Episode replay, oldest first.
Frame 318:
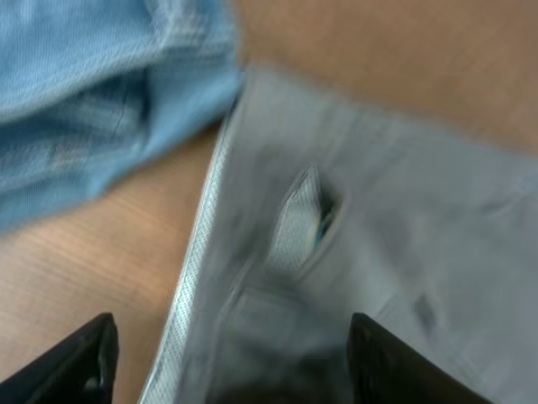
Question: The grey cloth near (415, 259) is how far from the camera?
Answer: ~22.2 cm.

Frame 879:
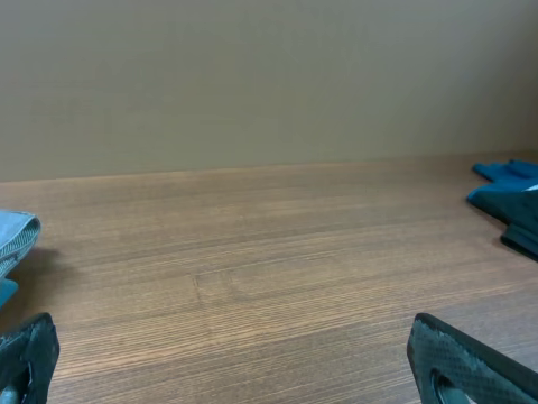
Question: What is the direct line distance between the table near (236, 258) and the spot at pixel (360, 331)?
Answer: ~15.3 cm.

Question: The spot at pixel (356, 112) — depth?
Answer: ~69.1 cm.

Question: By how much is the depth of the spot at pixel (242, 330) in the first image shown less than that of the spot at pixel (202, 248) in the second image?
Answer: 24.3 cm.

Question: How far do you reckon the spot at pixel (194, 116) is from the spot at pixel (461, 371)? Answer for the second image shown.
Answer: ~55.5 cm.

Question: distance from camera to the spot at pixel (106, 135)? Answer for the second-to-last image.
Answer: ~12.9 cm.

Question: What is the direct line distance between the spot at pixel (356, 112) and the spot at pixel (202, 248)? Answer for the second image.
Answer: ~42.0 cm.

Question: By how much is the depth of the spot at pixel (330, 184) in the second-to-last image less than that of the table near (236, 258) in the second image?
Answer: 21.7 cm.

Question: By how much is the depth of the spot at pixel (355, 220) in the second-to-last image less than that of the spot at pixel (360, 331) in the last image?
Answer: 13.5 cm.

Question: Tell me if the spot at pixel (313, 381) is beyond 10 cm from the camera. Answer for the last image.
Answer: Yep.

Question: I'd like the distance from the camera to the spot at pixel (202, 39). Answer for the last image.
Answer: ~52.7 cm.

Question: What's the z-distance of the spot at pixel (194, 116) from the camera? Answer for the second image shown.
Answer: ~58.0 cm.

